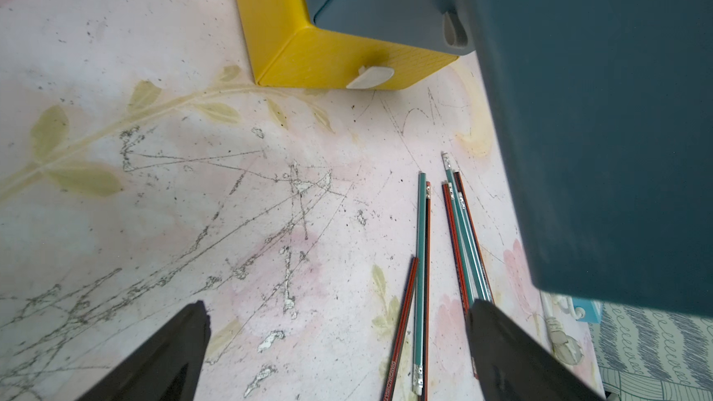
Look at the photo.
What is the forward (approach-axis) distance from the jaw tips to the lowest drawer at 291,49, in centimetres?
12.0 centimetres ahead.
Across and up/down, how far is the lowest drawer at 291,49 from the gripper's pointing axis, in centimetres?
The alignment correction needed for the lowest drawer at 291,49 in gripper coordinates is 2.9 centimetres to the left and 6.9 centimetres up.
